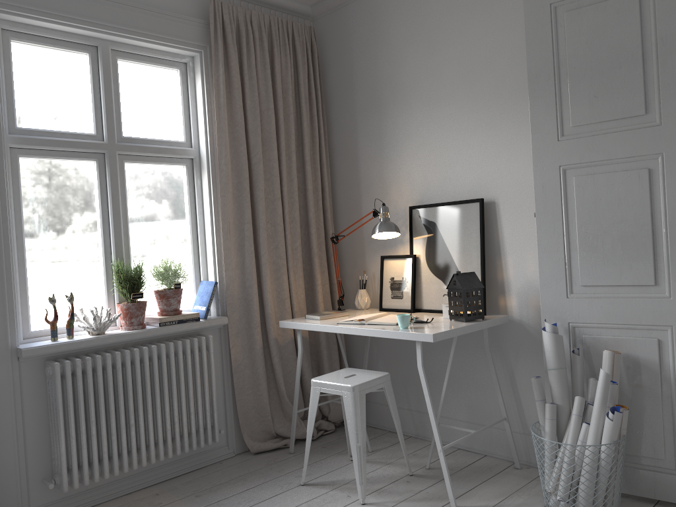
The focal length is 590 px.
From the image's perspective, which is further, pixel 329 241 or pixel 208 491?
pixel 329 241

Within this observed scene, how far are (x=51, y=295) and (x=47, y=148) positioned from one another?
28.3 inches

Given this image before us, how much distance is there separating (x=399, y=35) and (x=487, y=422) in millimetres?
2272

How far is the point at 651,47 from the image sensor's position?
2.43 meters

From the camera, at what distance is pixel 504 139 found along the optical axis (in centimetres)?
302

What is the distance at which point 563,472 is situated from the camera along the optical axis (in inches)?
95.3

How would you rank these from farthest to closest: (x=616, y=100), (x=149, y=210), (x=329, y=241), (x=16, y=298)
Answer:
(x=329, y=241) > (x=149, y=210) > (x=16, y=298) > (x=616, y=100)

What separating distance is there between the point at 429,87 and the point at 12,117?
7.09 ft

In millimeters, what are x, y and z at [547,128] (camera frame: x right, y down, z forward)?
(965, -566, 2695)

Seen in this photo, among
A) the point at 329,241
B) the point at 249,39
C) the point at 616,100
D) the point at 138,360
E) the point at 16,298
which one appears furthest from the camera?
the point at 329,241

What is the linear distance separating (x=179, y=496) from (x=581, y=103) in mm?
2661

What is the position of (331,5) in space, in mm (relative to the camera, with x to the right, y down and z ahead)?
(-41, -1597, 3803)

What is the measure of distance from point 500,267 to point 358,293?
950mm

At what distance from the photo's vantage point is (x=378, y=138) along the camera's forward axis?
11.9 ft

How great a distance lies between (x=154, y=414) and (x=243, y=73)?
1983 millimetres

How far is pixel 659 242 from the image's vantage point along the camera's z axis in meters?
2.45

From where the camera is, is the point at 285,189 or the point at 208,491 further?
the point at 285,189

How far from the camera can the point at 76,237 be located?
2987mm

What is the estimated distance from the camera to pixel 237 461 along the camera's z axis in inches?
131

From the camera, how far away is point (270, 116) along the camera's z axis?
3556mm

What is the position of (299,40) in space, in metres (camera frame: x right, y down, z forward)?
(-0.25, -1.36, 3.77)

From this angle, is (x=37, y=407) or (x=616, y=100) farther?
(x=37, y=407)

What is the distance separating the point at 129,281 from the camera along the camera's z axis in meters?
2.99
